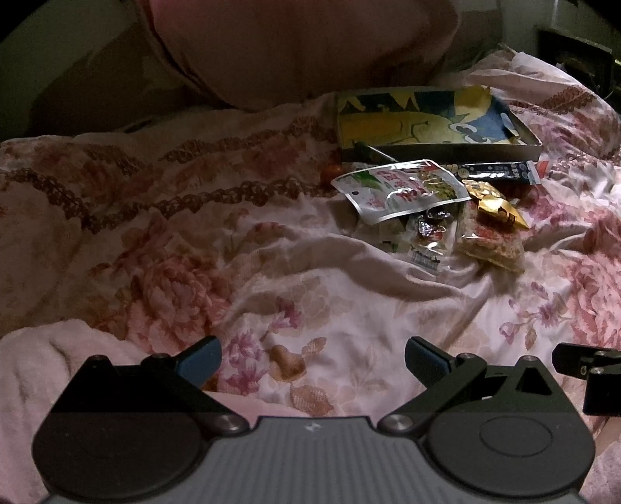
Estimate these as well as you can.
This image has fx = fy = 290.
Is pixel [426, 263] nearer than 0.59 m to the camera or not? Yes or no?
yes

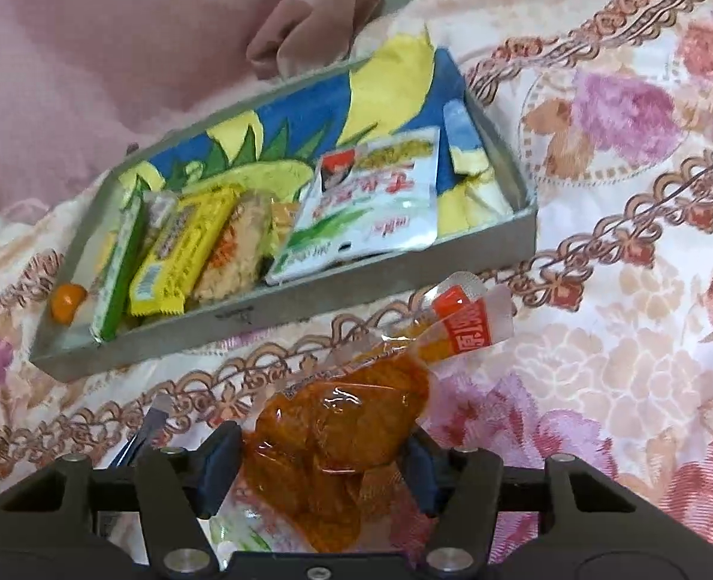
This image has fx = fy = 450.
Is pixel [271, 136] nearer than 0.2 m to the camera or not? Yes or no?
no

